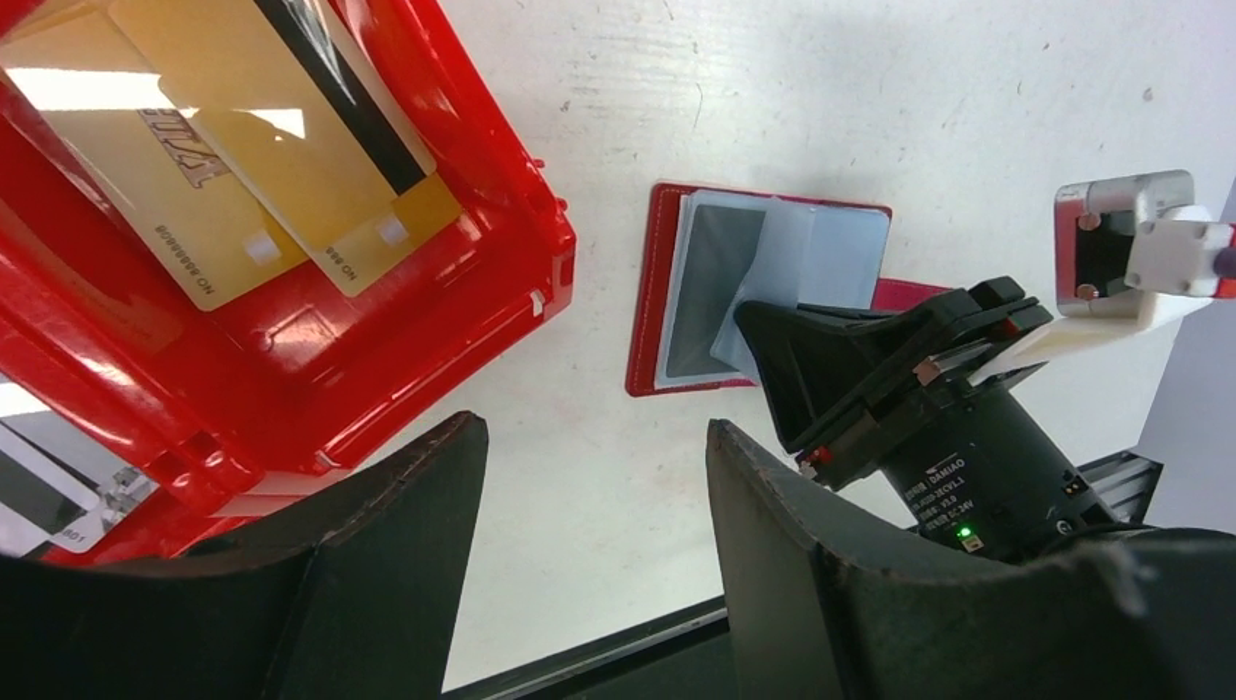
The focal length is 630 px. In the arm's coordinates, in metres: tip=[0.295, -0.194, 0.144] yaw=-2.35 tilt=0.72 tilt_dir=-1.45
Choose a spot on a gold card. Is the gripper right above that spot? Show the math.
Gold card: pixel (225, 248)
Where the gripper would land: (480, 327)
Offset right in the picture ~ -0.076 m
Offset up in the picture ~ 0.032 m
Picture right, in the arm's axes = (cos(yaw), sin(yaw)) = (cos(-2.35), sin(-2.35)) = (-0.703, -0.711)
Picture up, in the arm's axes = (-sin(yaw), cos(yaw)) = (0.711, -0.703)
Move = offset right * picture right + offset up * picture up = -0.076 * (-0.703, -0.711) + 0.032 * (0.711, -0.703) = (0.076, 0.032) m
Goal = tip + move = (0.295, -0.194) + (0.076, 0.032) = (0.371, -0.162) m
Length of the move = sqrt(0.076**2 + 0.032**2) = 0.082 m
Lined up (within 0.02 m)? 0.082 >= 0.02, so no
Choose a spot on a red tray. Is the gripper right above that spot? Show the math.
Red tray: pixel (121, 372)
Where the gripper would land: (480, 327)
Offset right in the picture ~ -0.098 m
Offset up in the picture ~ 0.013 m (measured in the arm's xy plane; from this camera angle, the point appears below the landing spot)
Picture right, in the arm's axes = (cos(yaw), sin(yaw)) = (cos(-2.35), sin(-2.35)) = (-0.703, -0.711)
Picture up, in the arm's axes = (-sin(yaw), cos(yaw)) = (0.711, -0.703)
Move = offset right * picture right + offset up * picture up = -0.098 * (-0.703, -0.711) + 0.013 * (0.711, -0.703) = (0.078, 0.061) m
Goal = tip + move = (0.295, -0.194) + (0.078, 0.061) = (0.373, -0.133) m
Length of the move = sqrt(0.078**2 + 0.061**2) = 0.099 m
Lined up (within 0.02 m)? 0.099 >= 0.02, so no
